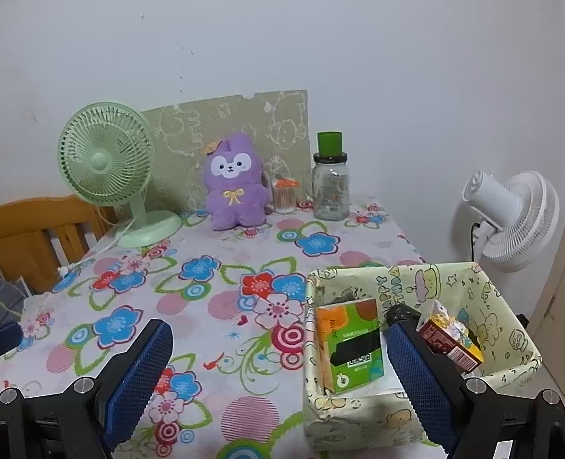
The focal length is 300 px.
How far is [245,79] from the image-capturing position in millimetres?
646

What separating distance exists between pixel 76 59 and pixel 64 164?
365 millimetres

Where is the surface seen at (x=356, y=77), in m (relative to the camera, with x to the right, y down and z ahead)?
(0.182, -0.376, 0.648)

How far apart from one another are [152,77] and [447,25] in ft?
2.601

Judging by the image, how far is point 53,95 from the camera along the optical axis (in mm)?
600

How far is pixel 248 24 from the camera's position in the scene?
0.584 metres

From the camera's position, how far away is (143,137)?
19.82 inches

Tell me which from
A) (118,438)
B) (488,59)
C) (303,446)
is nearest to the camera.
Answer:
(118,438)

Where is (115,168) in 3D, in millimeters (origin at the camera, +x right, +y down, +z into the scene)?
(-318, -119, 496)

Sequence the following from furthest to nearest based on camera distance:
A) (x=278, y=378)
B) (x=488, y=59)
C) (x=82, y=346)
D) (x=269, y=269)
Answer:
(x=488, y=59), (x=269, y=269), (x=82, y=346), (x=278, y=378)

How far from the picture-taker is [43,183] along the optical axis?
70.4 cm

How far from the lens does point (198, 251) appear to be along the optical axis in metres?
0.568

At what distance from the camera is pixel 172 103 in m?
0.659

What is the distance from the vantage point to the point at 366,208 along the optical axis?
692mm

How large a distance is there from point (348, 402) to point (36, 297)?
2.758 ft

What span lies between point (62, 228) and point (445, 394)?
999 mm

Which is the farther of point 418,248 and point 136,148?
point 418,248

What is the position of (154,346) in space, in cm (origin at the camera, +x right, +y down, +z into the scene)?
(-4.6, 4.1, 9.3)

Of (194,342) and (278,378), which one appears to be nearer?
(278,378)

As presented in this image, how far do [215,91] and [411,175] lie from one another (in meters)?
0.558

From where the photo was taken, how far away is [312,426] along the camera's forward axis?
0.176 m

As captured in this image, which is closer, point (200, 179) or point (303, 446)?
point (303, 446)

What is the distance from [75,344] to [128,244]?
1.017ft
